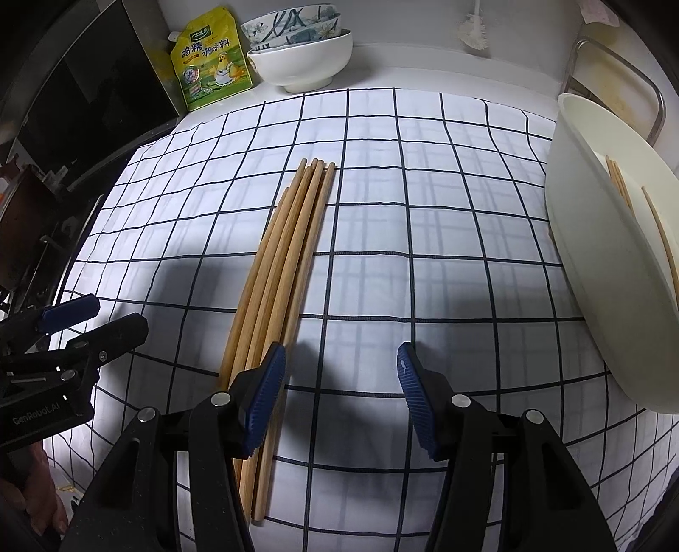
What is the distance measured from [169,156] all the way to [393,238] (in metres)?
0.290

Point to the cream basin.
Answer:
(594, 254)

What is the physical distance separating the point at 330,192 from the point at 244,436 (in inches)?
6.25

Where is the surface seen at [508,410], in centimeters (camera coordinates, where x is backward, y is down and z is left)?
(-10.5, 6.3, -8.7)

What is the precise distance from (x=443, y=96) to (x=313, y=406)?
28.3 centimetres

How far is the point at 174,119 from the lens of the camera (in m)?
0.302

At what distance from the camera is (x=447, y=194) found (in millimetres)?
165

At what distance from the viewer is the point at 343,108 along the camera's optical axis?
213 mm

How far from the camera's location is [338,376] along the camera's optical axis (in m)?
0.125

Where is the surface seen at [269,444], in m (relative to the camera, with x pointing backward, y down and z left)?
(-0.110, 0.077, 0.036)

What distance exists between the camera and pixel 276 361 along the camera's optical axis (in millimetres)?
106

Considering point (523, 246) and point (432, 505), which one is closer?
point (432, 505)

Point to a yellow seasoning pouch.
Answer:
(210,63)

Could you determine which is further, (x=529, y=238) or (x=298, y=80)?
(x=298, y=80)

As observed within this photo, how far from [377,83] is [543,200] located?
0.833 ft

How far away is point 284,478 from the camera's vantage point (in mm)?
104

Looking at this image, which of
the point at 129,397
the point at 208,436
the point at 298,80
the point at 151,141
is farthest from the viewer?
the point at 151,141

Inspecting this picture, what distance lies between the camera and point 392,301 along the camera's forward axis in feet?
0.453

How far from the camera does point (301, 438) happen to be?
11.3cm

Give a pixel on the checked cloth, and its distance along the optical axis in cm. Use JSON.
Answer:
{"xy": [424, 254], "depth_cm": 14.7}
